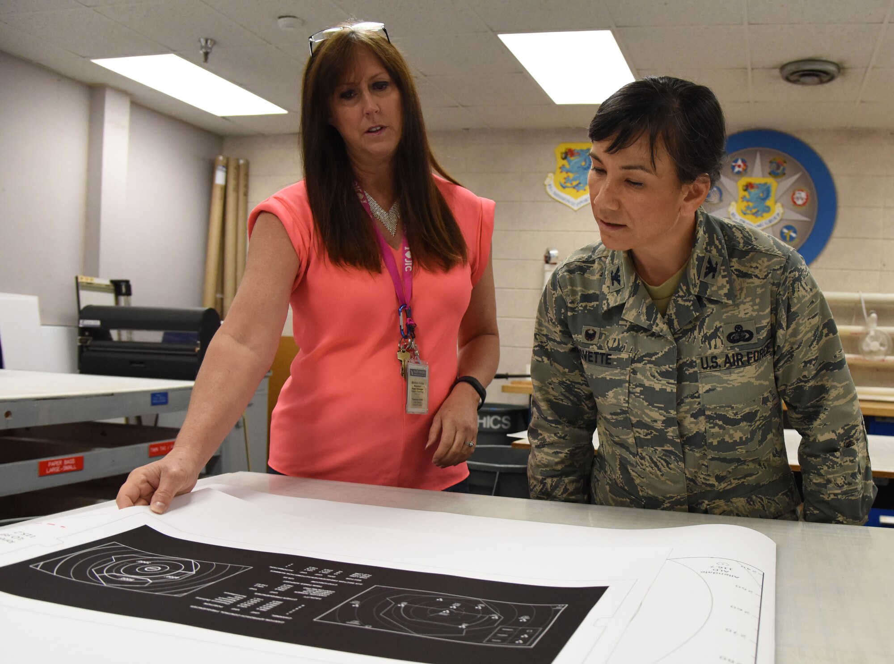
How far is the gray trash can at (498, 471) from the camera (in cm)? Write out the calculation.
Endpoints: (467, 465), (527, 465)
Real size ≈ 18.2 cm
Size in the image = 527 − 467 = 60 px
Focal length ≈ 730 px
Depth = focal length × real size / size in the image = 730 × 18.2 / 60 = 221.4 cm
